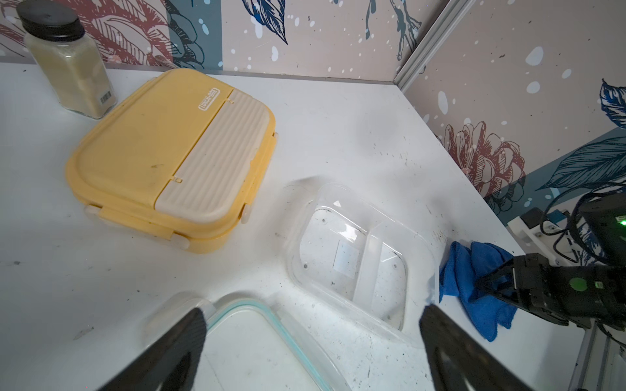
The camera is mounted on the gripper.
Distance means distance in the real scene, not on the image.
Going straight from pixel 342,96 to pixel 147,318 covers 53 centimeters.
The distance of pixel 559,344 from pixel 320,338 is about 49 centimeters.
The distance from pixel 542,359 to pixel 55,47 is 78 centimeters.
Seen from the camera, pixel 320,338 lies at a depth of 26 centimeters.
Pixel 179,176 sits 20 centimeters from the camera.
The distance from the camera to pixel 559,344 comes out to 41 centimeters.
